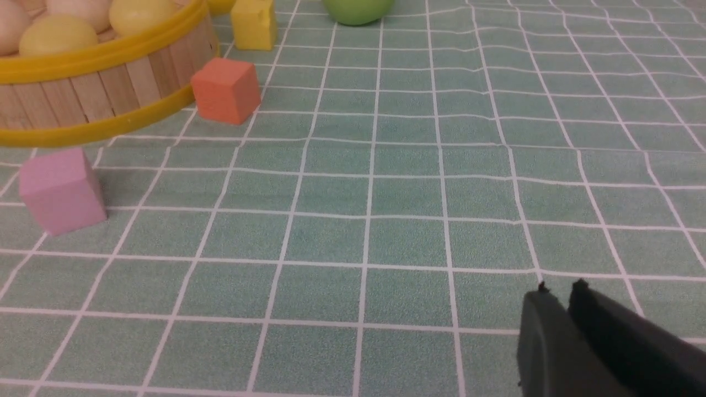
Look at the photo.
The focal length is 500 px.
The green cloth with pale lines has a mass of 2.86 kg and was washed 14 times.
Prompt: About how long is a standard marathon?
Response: About 42.2 km

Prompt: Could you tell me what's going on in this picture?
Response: A green cloth with a pale grid pattern has a few colorful blocks and a basket of rounded items on it, with a dark gripper part in the lower right corner.

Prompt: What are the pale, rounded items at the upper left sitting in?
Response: A basket with a yellow rim

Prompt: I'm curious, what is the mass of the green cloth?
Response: 2.86 kg

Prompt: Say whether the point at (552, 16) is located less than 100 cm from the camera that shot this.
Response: yes

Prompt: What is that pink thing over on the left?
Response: It is a small pink block.

